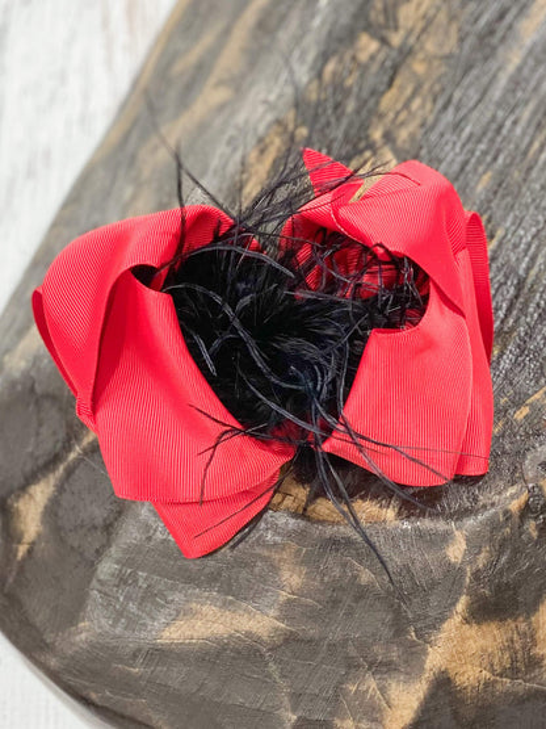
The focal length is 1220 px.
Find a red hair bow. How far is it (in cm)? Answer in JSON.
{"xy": [187, 410], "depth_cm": 35.9}
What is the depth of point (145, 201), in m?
0.476
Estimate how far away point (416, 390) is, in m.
0.362
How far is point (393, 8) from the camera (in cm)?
47.3
